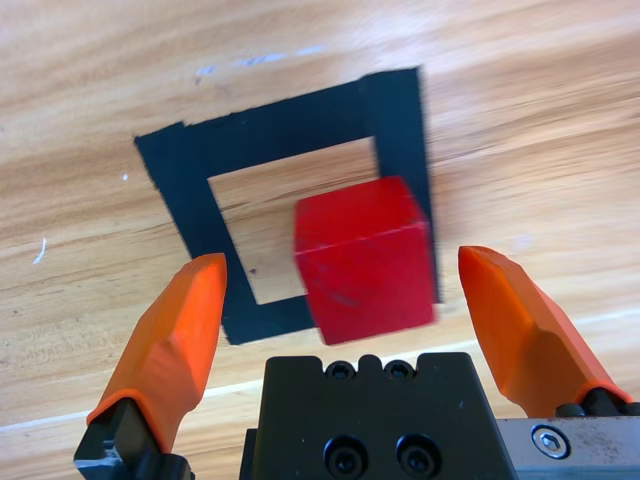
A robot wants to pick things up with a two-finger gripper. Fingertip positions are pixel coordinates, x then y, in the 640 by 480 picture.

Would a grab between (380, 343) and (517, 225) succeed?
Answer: No

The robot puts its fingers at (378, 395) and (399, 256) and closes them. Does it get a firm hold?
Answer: No

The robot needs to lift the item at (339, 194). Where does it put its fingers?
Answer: [[279, 260], [441, 226]]

